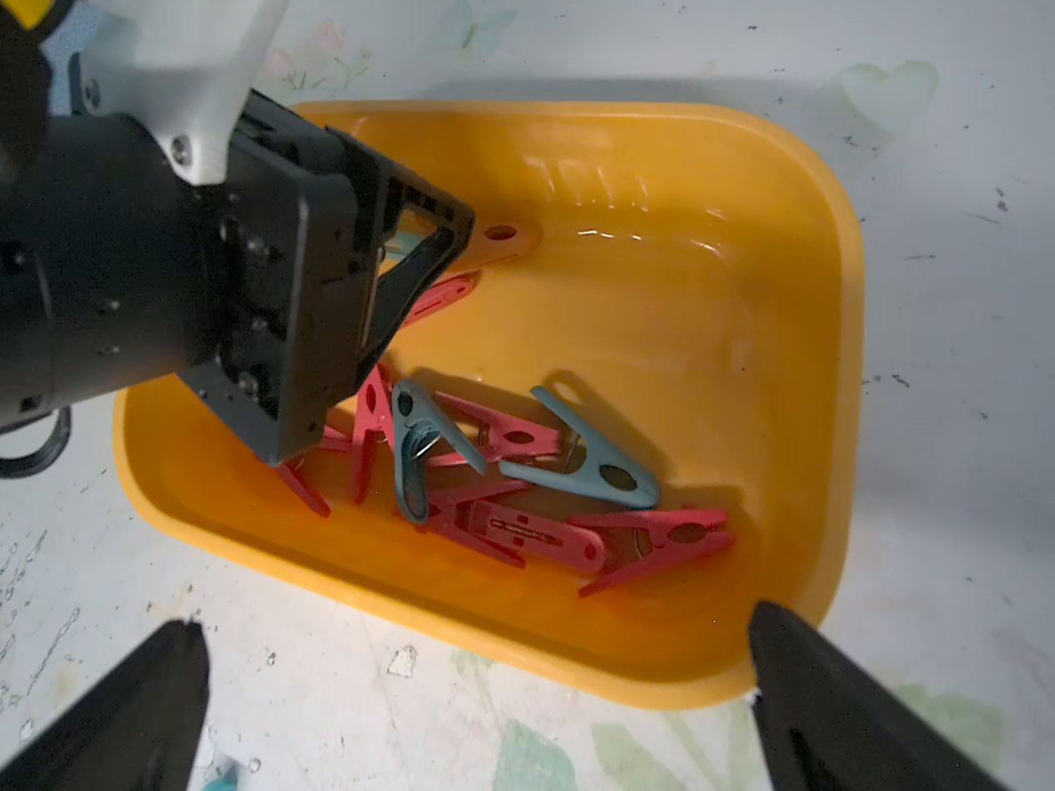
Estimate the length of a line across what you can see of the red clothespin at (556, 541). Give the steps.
Actual size: about 5.3 cm
Edge pixels: (470, 514), (607, 558)
Size in the image = sqrt((607 - 470)^2 + (558 - 514)^2) = 144 px
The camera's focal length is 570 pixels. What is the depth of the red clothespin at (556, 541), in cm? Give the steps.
Depth = focal length * actual size / size in the image = 570 * 5.3 / 144 = 21.0 cm
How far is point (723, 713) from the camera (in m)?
0.189
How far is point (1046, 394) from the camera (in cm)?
19.0
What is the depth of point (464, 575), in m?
0.194
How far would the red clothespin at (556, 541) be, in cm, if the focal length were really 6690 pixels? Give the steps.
Depth = focal length * actual size / size in the image = 6690 * 5.3 / 144 = 246.2 cm
